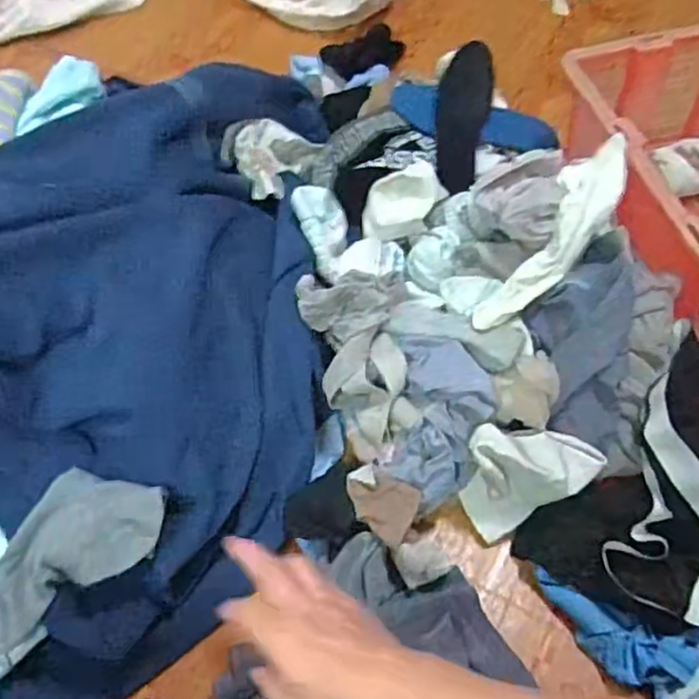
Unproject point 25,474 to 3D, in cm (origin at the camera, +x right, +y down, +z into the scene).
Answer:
(-26.6, 10.3, 54.5)

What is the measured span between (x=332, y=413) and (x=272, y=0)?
830 mm

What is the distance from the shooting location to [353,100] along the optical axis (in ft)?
3.055

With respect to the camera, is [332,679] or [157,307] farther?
[157,307]

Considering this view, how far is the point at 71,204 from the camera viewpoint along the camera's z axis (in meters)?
0.578

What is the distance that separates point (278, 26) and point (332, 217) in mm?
549

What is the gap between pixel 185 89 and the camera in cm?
75.2

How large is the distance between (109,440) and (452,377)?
1.017 feet

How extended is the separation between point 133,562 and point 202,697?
147 millimetres

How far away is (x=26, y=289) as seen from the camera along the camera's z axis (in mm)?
547

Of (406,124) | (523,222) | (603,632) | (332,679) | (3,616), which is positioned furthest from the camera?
(406,124)

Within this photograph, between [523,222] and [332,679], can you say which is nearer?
[332,679]

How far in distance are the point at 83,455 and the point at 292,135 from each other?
0.488m

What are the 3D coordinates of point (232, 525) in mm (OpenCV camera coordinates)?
(-108, 162, 621)

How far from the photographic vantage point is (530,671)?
58.8 centimetres

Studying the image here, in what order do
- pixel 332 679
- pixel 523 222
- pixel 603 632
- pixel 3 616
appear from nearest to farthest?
pixel 332 679, pixel 3 616, pixel 603 632, pixel 523 222

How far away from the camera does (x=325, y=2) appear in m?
1.092

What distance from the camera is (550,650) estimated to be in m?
0.610

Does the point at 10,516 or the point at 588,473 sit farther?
the point at 588,473

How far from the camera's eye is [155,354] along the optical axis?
58.9cm

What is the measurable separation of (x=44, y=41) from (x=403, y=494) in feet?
3.351

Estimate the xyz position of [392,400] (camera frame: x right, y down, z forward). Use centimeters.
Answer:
(3.9, 4.7, 63.1)

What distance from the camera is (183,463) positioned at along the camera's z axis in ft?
1.923
